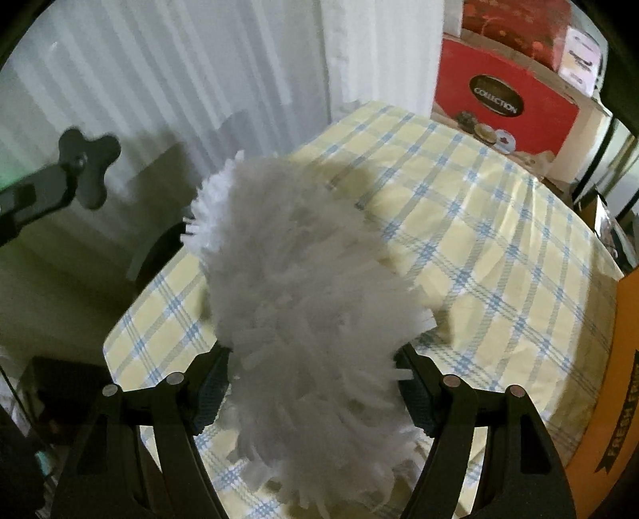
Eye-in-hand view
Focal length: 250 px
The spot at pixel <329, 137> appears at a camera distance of 21.1 cm.
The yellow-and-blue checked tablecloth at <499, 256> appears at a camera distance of 13.5 cm.
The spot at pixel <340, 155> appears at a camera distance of 19.6 cm.
